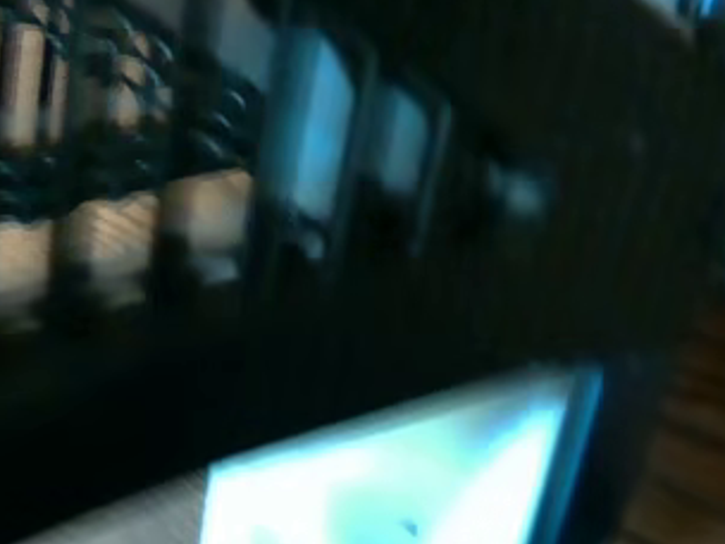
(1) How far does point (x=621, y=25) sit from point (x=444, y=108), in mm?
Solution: 11
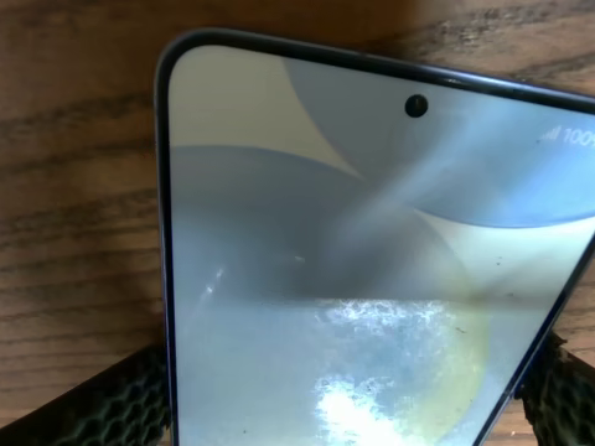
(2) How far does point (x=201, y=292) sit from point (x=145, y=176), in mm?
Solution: 25
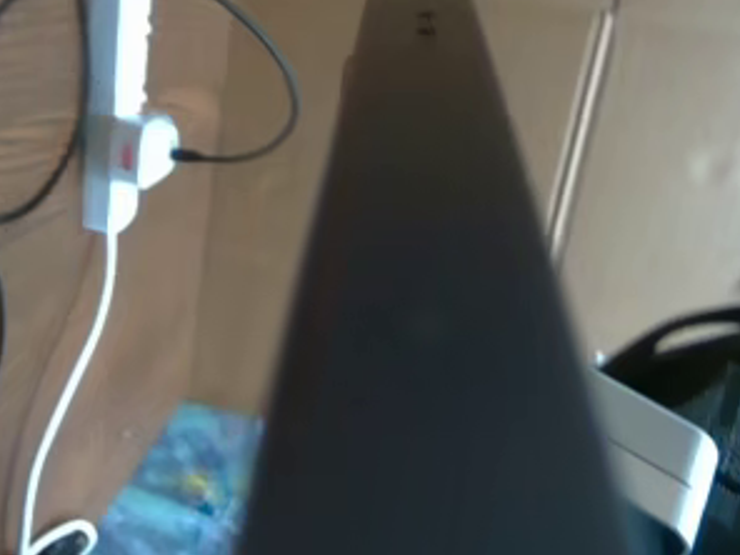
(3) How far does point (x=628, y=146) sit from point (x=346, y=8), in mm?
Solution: 377
